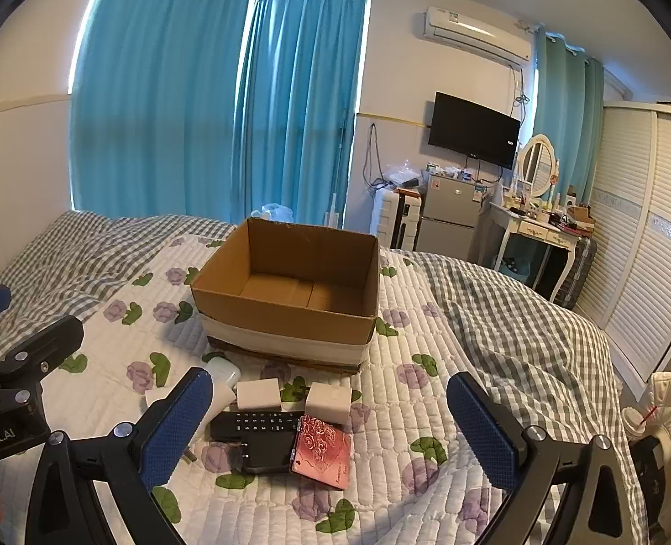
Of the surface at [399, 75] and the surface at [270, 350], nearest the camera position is the surface at [270, 350].
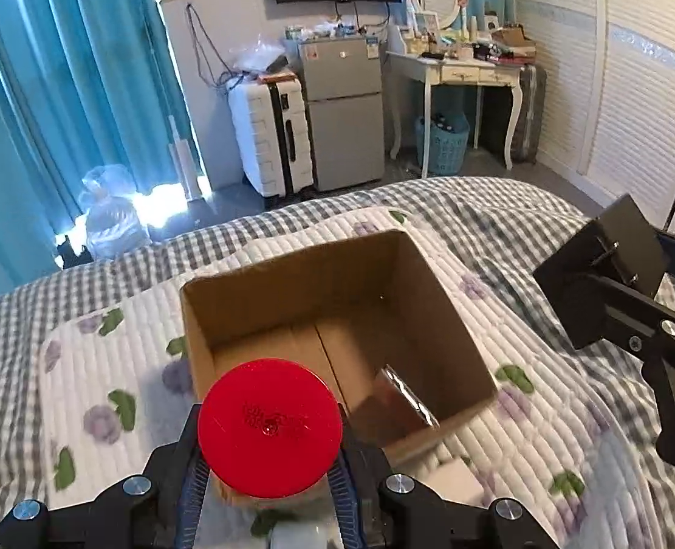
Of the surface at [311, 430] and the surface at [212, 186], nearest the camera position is the surface at [311, 430].
